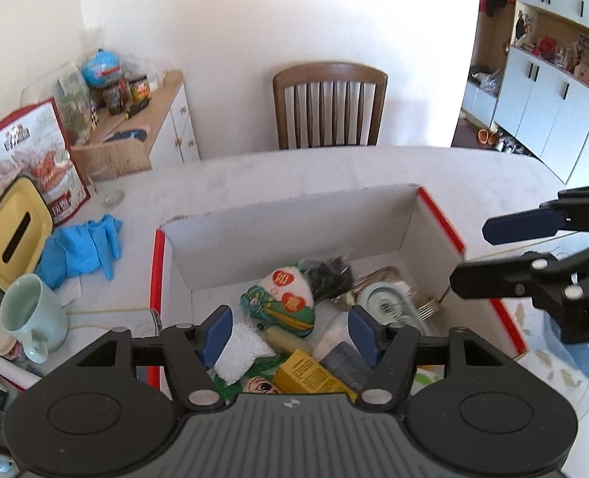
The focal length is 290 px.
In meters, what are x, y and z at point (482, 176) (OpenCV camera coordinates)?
(0.386, -0.128, 0.507)

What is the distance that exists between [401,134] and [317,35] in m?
0.64

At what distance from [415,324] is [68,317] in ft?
1.39

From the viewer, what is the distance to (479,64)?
2267 mm

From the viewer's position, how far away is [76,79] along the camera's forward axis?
0.55 meters

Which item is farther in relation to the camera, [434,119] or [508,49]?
[508,49]

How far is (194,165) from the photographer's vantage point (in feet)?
1.74

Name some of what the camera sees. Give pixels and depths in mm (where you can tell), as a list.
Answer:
- fork (428,309): 278 mm
- glass (109,187)
- mint mug (35,317)
- yellow carton (310,376): 236 mm
- cluttered sideboard (153,136): 588 mm
- snack bag (39,160)

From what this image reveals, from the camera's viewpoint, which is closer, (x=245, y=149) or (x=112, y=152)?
(x=112, y=152)

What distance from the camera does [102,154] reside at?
0.48 m

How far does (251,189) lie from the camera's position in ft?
1.55

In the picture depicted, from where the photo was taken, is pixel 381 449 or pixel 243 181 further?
pixel 243 181

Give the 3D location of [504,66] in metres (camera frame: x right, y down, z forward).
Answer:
(1.925, -1.586, 1.825)

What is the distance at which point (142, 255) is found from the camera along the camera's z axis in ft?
1.25

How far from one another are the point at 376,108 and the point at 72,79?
108.1 cm

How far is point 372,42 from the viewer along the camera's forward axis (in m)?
0.96

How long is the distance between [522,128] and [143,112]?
2699mm

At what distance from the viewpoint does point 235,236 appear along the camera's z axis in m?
0.30
